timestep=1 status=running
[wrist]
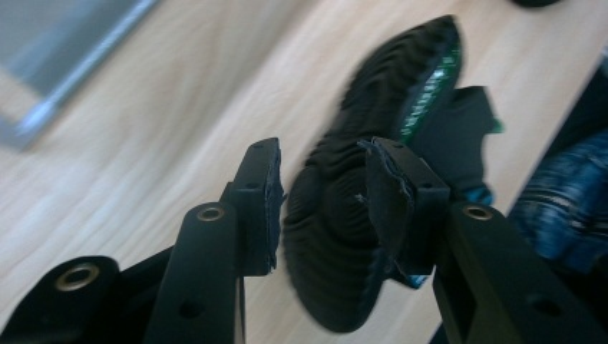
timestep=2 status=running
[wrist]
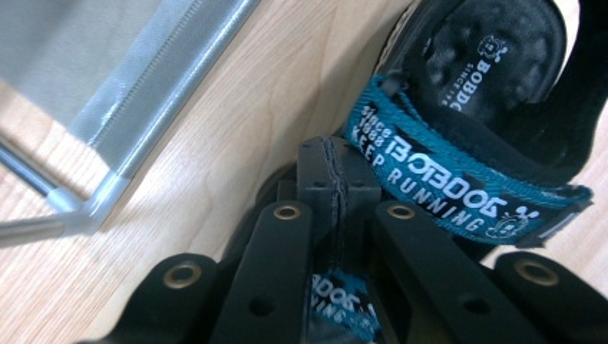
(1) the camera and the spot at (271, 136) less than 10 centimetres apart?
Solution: No.
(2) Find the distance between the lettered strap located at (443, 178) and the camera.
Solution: About 9.0 centimetres.
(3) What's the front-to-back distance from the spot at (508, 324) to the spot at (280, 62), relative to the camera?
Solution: About 11.5 centimetres.
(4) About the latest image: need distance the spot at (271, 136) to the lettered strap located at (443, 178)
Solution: About 9.4 centimetres.
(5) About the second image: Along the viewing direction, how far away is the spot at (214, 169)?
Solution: About 16.2 centimetres.
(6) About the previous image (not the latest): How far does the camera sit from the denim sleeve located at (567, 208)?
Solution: About 26.2 centimetres.
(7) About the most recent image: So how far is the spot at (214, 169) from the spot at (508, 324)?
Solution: About 14.1 centimetres.
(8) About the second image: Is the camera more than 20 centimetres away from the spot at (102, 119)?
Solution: No.
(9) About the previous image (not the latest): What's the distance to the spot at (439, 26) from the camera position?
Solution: About 17.8 centimetres.
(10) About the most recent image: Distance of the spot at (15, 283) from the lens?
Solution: About 16.7 centimetres.
